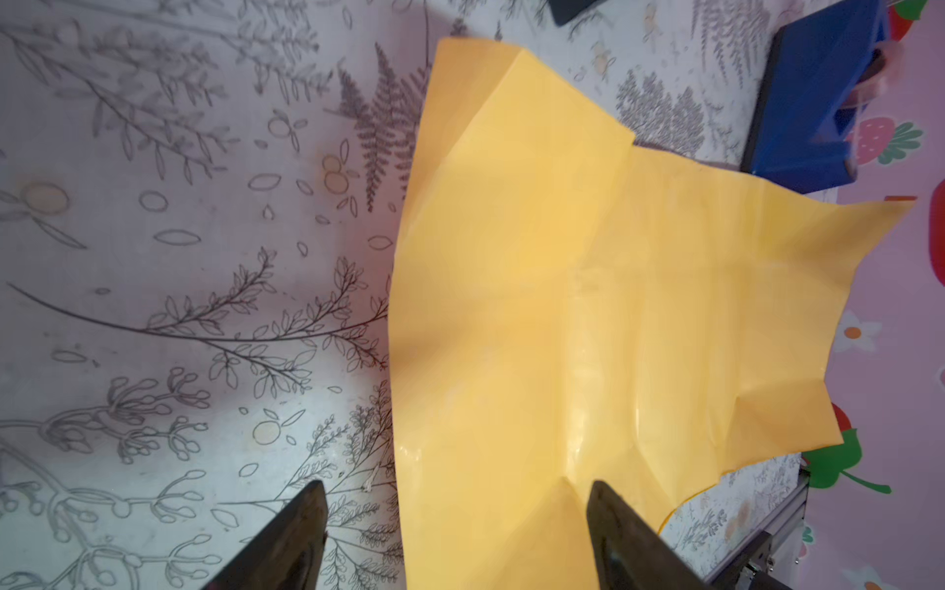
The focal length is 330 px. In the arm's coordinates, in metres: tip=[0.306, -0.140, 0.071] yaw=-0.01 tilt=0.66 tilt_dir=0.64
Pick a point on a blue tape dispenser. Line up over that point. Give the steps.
Blue tape dispenser: at (812, 102)
Where the gripper would land: (405, 447)
Gap right in the image ≈ 0.376 m
Gap up in the image ≈ 0.202 m
Image right, in the arm's axes = (cos(yaw), sin(yaw)) = (cos(-0.01), sin(-0.01)) = (1.000, -0.010)
Image up, in the arm's axes = (-sin(yaw), cos(yaw)) = (0.010, 1.000)
Move = gap right × image right + gap up × image up = 0.376 × (1.000, -0.010) + 0.202 × (0.010, 1.000) = (0.378, 0.198) m
Goal = tip + move = (0.306, -0.140) + (0.378, 0.198) = (0.684, 0.058) m
Distance to move = √(0.378² + 0.198²) = 0.427 m
Lined up before moving (within 0.02 m)? 0.427 ≥ 0.02, so no
